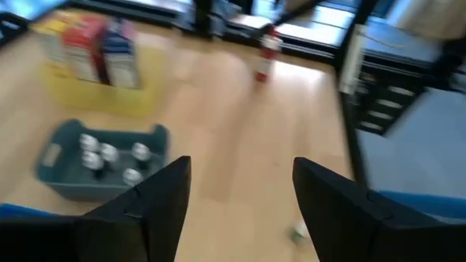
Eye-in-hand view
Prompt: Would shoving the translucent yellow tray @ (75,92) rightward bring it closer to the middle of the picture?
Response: yes

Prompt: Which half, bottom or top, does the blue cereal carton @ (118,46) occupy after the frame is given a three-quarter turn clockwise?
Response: bottom

